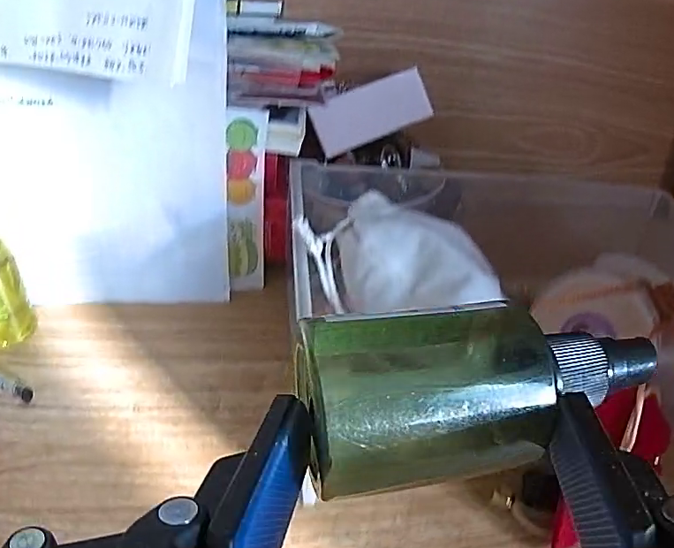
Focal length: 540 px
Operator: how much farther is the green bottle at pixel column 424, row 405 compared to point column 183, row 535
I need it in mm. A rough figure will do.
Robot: roughly 26 millimeters
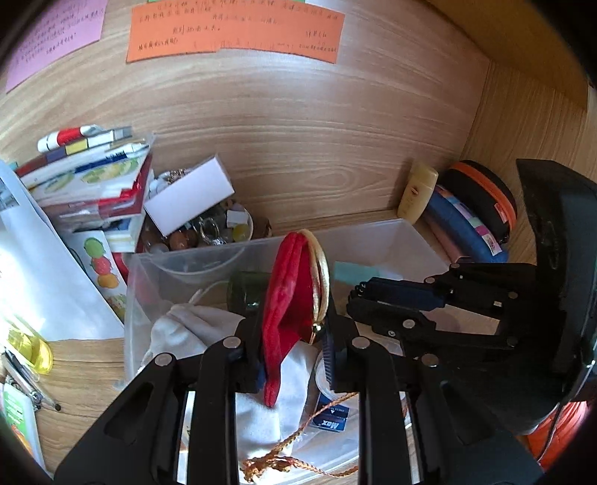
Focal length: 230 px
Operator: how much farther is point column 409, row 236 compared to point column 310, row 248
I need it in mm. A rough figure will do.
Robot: roughly 122 millimeters
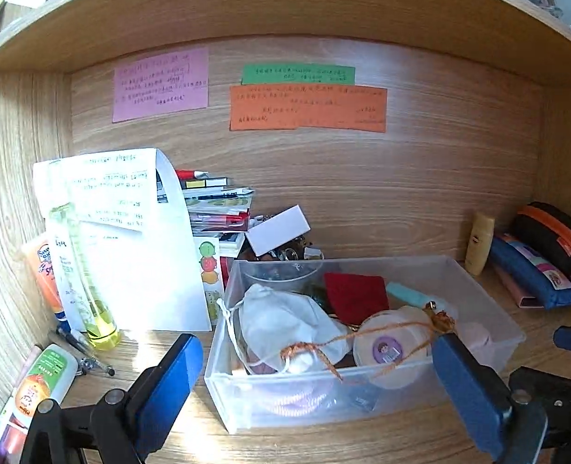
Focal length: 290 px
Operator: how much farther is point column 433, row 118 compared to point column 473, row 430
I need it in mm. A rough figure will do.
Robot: roughly 299 millimeters
